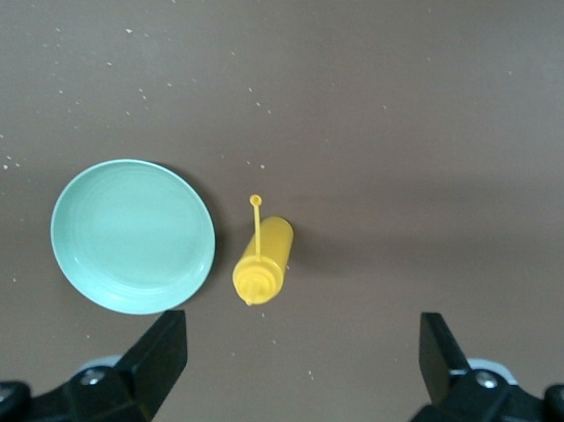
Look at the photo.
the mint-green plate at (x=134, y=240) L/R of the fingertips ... left
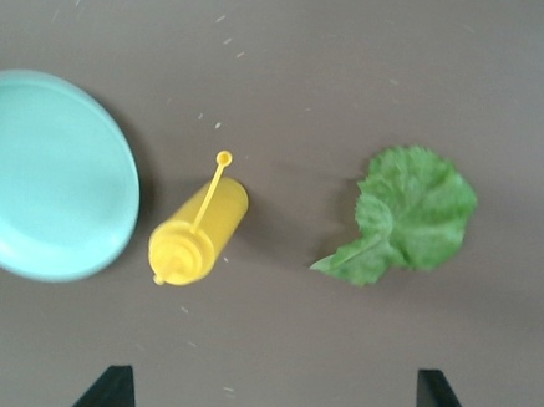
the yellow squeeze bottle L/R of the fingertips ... left
